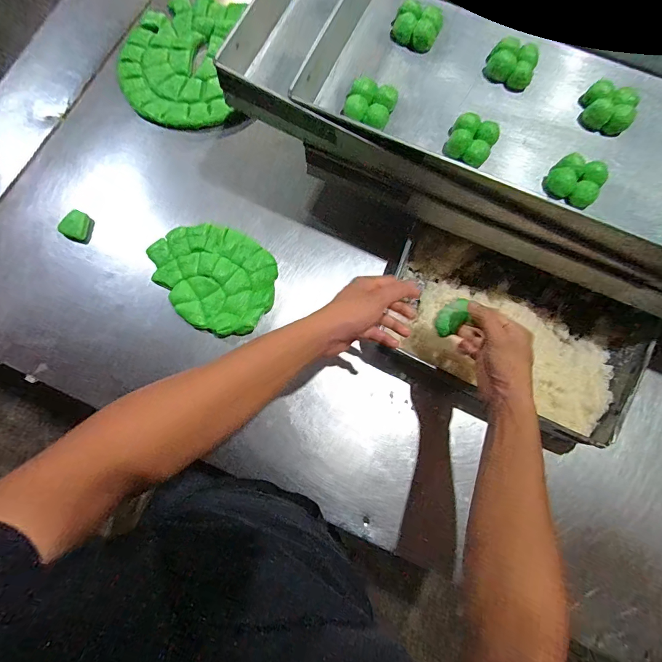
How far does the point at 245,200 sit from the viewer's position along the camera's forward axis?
61.2 centimetres

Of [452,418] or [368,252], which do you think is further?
[368,252]

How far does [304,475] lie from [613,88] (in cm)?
71.7

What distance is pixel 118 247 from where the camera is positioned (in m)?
0.58

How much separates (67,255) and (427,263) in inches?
23.47

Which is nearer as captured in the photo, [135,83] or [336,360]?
[336,360]

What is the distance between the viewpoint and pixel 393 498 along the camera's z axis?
51.2 centimetres

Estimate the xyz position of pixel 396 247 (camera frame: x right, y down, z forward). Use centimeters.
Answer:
(11.1, -14.1, 58.6)

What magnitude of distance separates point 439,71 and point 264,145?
0.31 m

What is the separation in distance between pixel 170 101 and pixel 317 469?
683mm

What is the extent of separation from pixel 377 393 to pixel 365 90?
44.0 centimetres

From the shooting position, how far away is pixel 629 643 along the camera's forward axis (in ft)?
1.51

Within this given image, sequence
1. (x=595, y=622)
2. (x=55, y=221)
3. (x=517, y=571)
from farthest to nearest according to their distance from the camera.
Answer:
(x=55, y=221) → (x=595, y=622) → (x=517, y=571)

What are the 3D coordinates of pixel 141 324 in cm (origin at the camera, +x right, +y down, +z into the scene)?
(-30.0, -1.0, 55.0)

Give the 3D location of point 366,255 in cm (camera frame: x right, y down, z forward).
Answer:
(6.3, -13.3, 60.6)

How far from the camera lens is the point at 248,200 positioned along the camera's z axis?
614 millimetres

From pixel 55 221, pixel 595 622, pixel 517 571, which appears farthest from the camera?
pixel 55 221

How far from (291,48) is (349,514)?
69.7 centimetres

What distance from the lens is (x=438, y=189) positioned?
1.702 feet

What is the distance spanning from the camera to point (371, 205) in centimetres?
57.5

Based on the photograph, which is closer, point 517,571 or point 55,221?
point 517,571

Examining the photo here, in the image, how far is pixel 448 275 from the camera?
58.7 centimetres

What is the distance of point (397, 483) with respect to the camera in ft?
1.70
